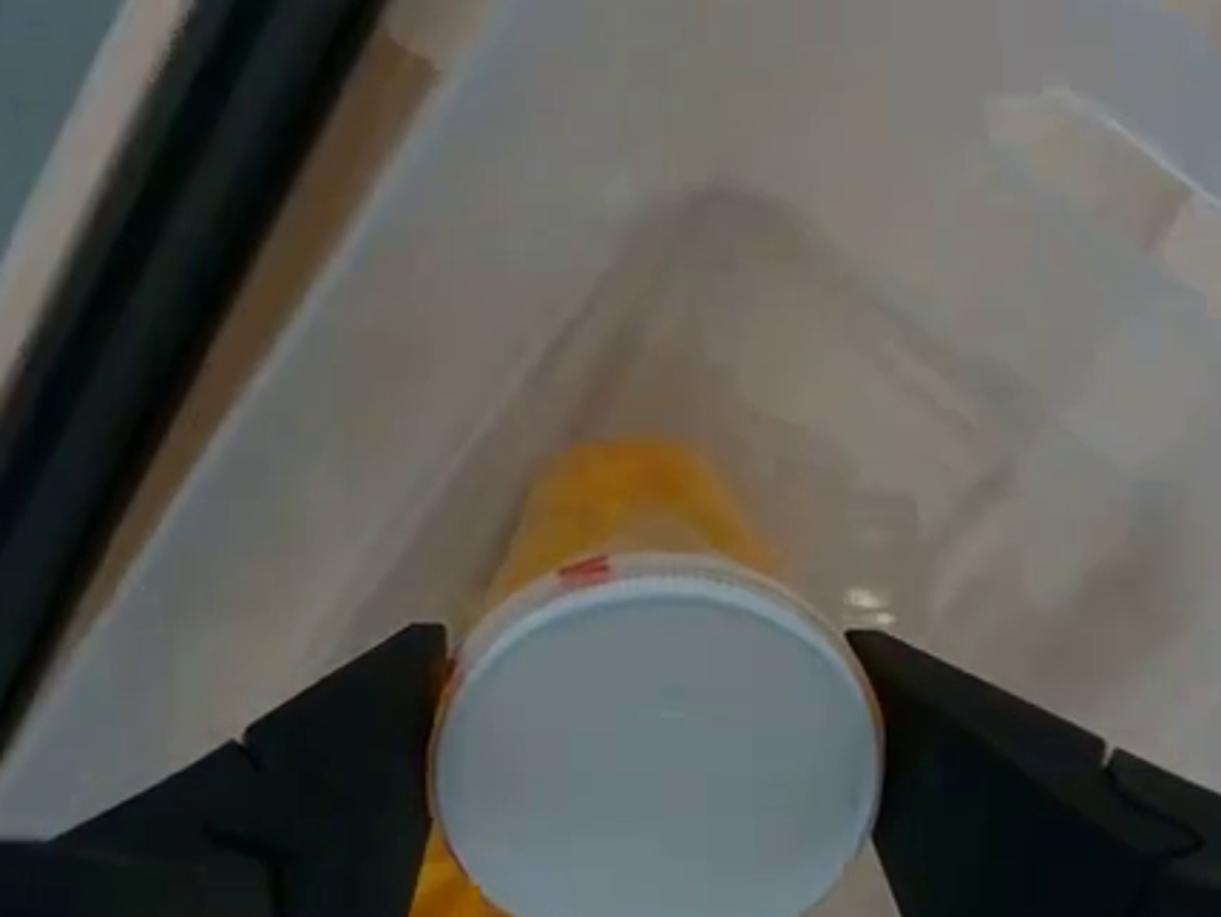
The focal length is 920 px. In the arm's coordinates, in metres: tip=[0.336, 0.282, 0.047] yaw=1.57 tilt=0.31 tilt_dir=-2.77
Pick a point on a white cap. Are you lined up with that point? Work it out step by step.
White cap: at (654, 753)
Going straight down, the gripper lands at: (662, 680)
Error right in the image ≈ 0.000 m
Error up in the image ≈ -0.004 m
Image right, in the arm's axes = (cos(yaw), sin(yaw)) = (cos(1.57), sin(1.57)) = (0.001, 1.000)
Image up, in the arm's axes = (-sin(yaw), cos(yaw)) = (-1.000, 0.001)
Move = error right × image right + error up × image up = 0.000 × (0.001, 1.000) + (-0.004) × (-1.000, 0.001) = (0.004, 0.000) m
New position = tip + move = (0.336, 0.282) + (0.004, 0.000) = (0.340, 0.282) m
Length of the move = √(0.004² + 0.000²) = 0.004 m
Lined up (within 0.02 m)? 0.004 < 0.02, so yes
